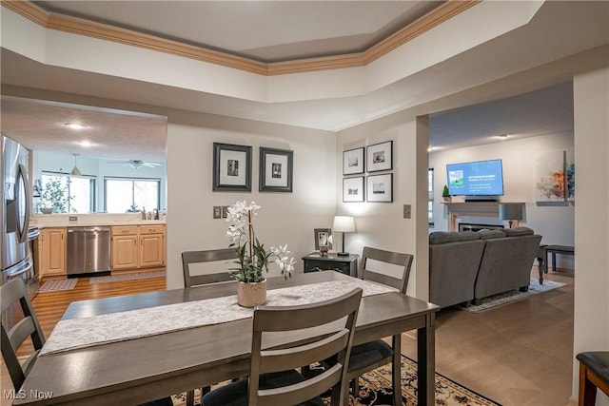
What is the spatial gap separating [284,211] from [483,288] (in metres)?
2.52

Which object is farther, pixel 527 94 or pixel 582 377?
pixel 527 94

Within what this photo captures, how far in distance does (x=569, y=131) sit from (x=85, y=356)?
22.7 ft

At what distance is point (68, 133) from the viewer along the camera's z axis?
4.79 m

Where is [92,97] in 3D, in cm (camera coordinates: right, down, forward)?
(-175, -87, 267)

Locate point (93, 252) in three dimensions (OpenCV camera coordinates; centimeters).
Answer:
(-353, 83, 542)

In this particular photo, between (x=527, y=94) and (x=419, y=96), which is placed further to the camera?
(x=527, y=94)

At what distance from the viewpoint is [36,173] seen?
6.90 meters

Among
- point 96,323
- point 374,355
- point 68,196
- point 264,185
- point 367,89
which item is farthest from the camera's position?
point 68,196

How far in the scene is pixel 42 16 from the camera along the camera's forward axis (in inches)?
77.9

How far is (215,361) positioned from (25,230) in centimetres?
317

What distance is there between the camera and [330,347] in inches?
45.9

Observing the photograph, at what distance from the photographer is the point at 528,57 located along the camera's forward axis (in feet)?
6.51

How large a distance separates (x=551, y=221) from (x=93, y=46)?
6831mm

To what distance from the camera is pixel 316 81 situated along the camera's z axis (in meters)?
2.71

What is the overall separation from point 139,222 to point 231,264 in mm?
3566

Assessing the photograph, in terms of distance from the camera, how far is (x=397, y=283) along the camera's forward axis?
2.09 m

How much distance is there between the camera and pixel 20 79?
231 centimetres

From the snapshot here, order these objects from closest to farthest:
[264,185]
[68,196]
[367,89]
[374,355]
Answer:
1. [374,355]
2. [367,89]
3. [264,185]
4. [68,196]

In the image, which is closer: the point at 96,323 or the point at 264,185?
the point at 96,323

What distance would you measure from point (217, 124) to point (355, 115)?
140 centimetres

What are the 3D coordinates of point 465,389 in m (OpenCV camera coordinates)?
(1.08, 1.24, 2.16)

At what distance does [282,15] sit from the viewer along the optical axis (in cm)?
201
